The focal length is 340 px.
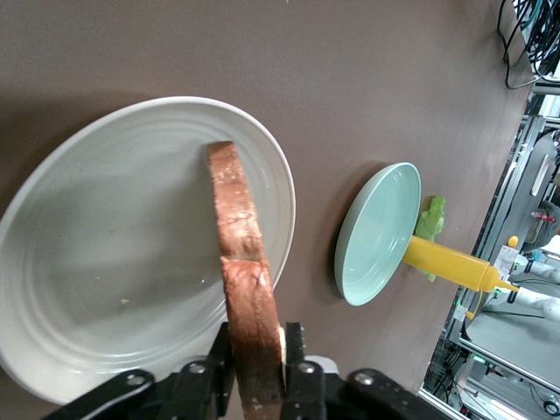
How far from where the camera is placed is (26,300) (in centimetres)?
16.3

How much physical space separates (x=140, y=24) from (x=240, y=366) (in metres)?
0.172

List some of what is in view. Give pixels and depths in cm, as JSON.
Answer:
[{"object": "slice", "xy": [241, 254], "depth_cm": 14.9}, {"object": "plate", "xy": [115, 263], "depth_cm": 20.0}]

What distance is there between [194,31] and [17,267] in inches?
6.06

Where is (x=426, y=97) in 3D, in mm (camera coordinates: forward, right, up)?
(467, 199, 161)

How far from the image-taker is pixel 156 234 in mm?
215

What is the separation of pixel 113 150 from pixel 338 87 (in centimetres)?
21.4

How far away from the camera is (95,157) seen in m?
0.164

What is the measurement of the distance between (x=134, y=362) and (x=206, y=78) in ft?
0.628

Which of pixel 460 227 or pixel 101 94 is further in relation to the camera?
pixel 460 227

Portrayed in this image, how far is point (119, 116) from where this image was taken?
0.154 meters

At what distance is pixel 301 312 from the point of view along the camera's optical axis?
1.313 feet

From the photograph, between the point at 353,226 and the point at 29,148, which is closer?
the point at 29,148

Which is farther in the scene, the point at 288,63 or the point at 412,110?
the point at 412,110

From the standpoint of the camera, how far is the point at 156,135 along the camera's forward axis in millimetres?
183

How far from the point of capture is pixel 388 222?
0.489 meters

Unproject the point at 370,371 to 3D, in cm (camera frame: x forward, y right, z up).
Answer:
(11.1, 2.9, -5.2)

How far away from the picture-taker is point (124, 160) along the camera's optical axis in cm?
17.9
